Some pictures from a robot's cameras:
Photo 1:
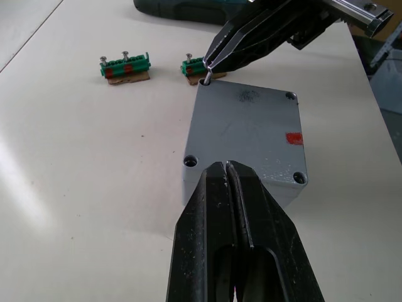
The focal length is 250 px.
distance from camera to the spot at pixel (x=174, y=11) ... 0.300 m
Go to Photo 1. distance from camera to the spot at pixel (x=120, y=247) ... 0.164 m
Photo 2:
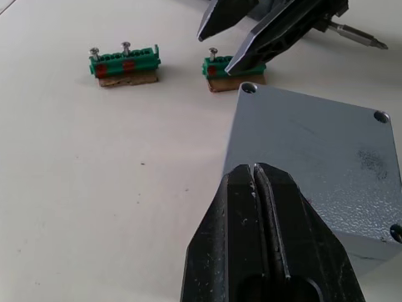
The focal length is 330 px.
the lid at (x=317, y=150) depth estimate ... 0.135 m
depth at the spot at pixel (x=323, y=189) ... 0.125 m
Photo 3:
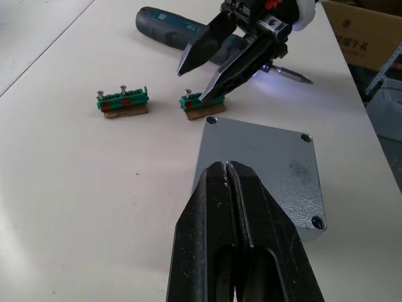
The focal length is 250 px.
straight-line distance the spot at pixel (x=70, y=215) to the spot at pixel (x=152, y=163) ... 0.073 m
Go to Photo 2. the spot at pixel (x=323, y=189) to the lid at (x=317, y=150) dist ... 0.018 m
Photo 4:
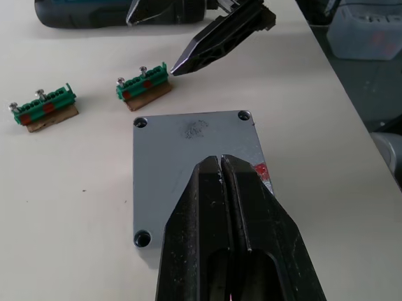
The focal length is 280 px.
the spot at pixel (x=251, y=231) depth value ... 0.061 m
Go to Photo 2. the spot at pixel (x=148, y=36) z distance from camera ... 0.272 m
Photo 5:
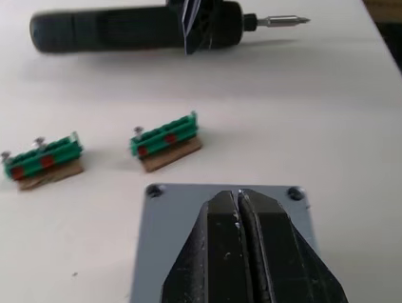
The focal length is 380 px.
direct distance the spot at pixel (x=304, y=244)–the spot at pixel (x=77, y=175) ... 0.201 m
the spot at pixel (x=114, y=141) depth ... 0.264 m
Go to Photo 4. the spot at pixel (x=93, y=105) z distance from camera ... 0.236 m
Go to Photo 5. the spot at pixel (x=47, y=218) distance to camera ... 0.222 m
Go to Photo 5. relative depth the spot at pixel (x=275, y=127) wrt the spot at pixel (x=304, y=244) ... 0.201 m
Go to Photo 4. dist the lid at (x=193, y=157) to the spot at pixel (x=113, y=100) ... 0.127 m
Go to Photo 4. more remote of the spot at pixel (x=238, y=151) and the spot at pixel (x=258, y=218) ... the spot at pixel (x=238, y=151)
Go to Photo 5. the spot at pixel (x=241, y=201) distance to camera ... 0.084 m
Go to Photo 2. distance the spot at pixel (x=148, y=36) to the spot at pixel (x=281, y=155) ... 0.185 m
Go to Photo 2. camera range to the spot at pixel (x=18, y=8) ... 0.286 m
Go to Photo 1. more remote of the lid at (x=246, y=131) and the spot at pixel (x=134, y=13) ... the spot at pixel (x=134, y=13)
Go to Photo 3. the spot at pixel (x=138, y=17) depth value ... 0.313 m
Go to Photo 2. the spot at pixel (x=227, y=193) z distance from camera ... 0.075 m
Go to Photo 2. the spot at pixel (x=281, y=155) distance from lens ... 0.133 m
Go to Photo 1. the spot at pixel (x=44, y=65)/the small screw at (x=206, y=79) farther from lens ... the spot at pixel (x=44, y=65)
